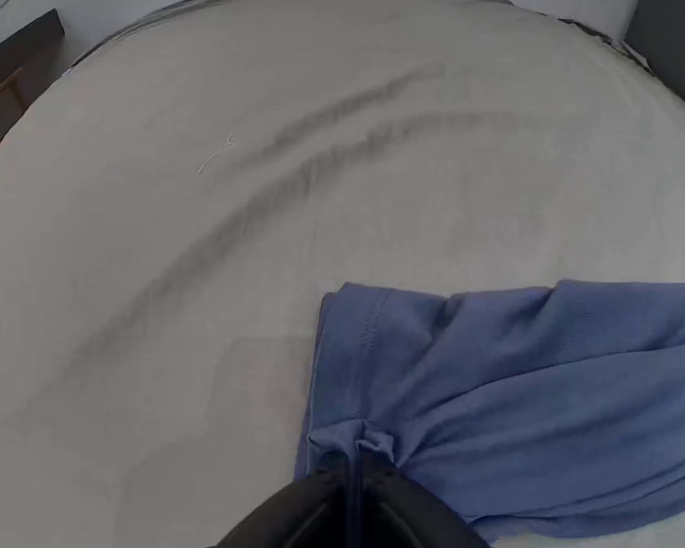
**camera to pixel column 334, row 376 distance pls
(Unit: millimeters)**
around 120 mm

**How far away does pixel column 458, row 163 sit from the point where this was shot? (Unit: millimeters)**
around 191 mm

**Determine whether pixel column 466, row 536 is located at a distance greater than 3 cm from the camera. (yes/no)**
yes

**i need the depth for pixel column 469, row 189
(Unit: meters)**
around 0.18 m

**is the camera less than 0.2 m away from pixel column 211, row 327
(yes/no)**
yes

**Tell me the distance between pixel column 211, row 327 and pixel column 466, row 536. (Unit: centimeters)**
around 13 cm

